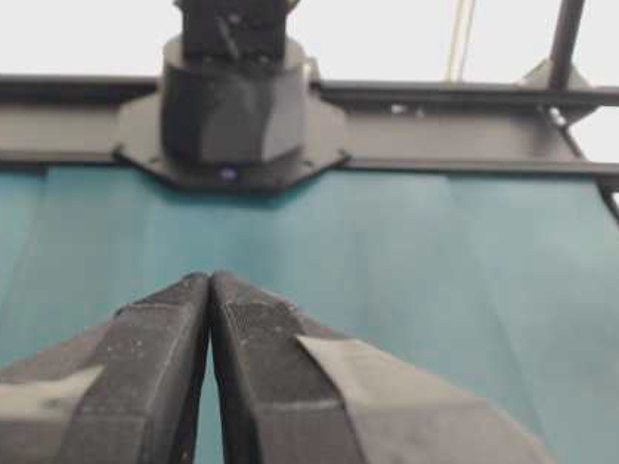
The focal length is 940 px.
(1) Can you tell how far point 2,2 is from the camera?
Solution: Roughly 1472 mm
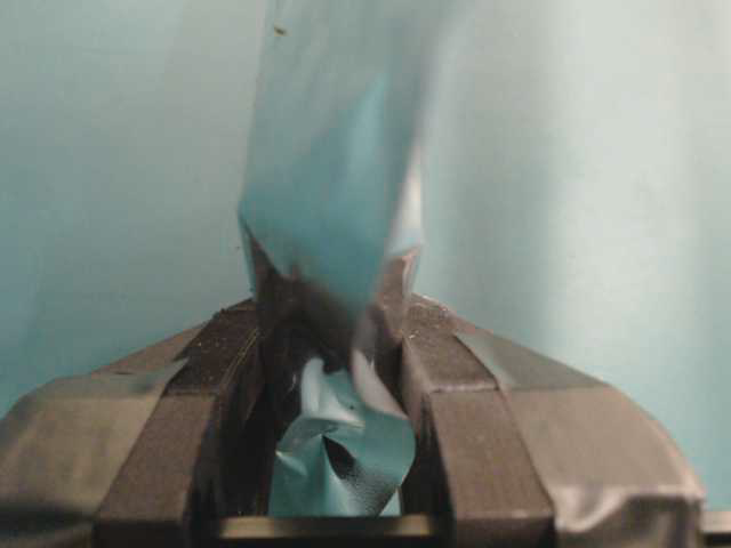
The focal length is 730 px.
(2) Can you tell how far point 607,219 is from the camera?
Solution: Roughly 204 mm
